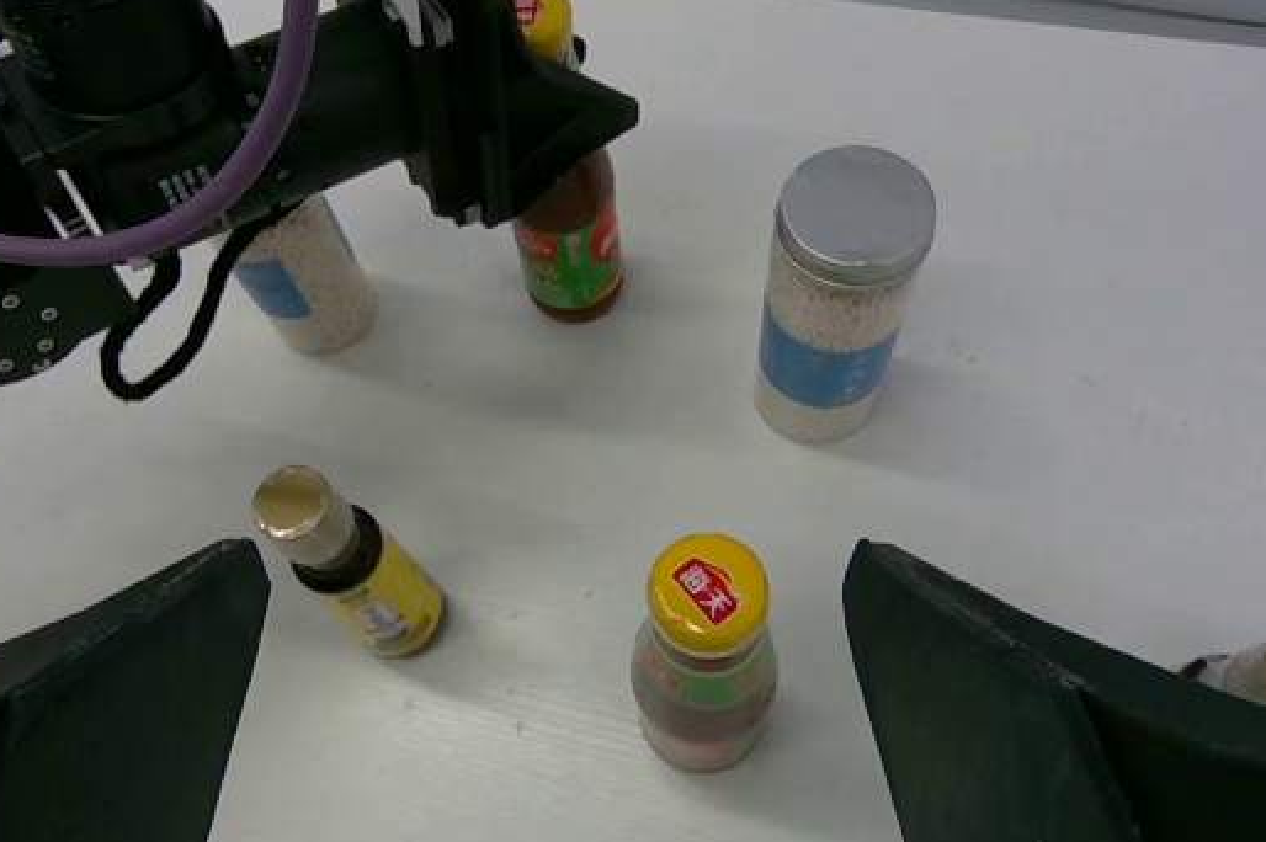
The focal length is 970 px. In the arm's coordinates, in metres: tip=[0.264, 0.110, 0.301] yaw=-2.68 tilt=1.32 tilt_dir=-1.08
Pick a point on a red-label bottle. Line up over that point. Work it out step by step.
Red-label bottle: at (705, 658)
Spot straight below the gripper: (643, 784)
Offset right in the picture: about 0.026 m
Offset up in the picture: about 0.014 m
Picture right, in the arm's axes = (cos(yaw), sin(yaw)) = (cos(-2.68), sin(-2.68)) = (-0.895, -0.445)
Picture up, in the arm's axes = (-sin(yaw), cos(yaw)) = (0.445, -0.895)
Move = offset right * picture right + offset up * picture up = 0.026 * (-0.895, -0.445) + 0.014 * (0.445, -0.895) = (-0.017, -0.024) m
Goal = tip + move = (0.264, 0.110) + (-0.017, -0.024) = (0.247, 0.086) m
Length of the move = sqrt((-0.017)^2 + (-0.024)^2) = 0.029 m
Lined up to begin with (within 0.02 m)? 0.029 >= 0.02, so no
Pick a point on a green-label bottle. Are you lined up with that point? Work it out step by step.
Green-label bottle: at (572, 254)
Spot straight below the gripper: (643, 784)
Offset right in the picture: about -0.021 m
Offset up in the picture: about 0.228 m
Picture right, in the arm's axes = (cos(yaw), sin(yaw)) = (cos(-2.68), sin(-2.68)) = (-0.895, -0.445)
Picture up, in the arm's axes = (-sin(yaw), cos(yaw)) = (0.445, -0.895)
Move = offset right * picture right + offset up * picture up = -0.021 * (-0.895, -0.445) + 0.228 * (0.445, -0.895) = (0.120, -0.195) m
Goal = tip + move = (0.264, 0.110) + (0.120, -0.195) = (0.384, -0.085) m
Length of the move = sqrt(0.120^2 + (-0.195)^2) = 0.229 m
Lined up (within 0.02 m)? 0.229 >= 0.02, so no
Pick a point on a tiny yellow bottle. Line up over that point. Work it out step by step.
Tiny yellow bottle: at (355, 569)
Spot straight below the gripper: (643, 784)
Offset right in the picture: about -0.099 m
Offset up in the picture: about 0.065 m
Picture right, in the arm's axes = (cos(yaw), sin(yaw)) = (cos(-2.68), sin(-2.68)) = (-0.895, -0.445)
Picture up, in the arm's axes = (-sin(yaw), cos(yaw)) = (0.445, -0.895)
Move = offset right * picture right + offset up * picture up = -0.099 * (-0.895, -0.445) + 0.065 * (0.445, -0.895) = (0.118, -0.014) m
Goal = tip + move = (0.264, 0.110) + (0.118, -0.014) = (0.382, 0.096) m
Length of the move = sqrt(0.118^2 + (-0.014)^2) = 0.119 m
Lined up to begin with (within 0.02 m)? 0.119 >= 0.02, so no
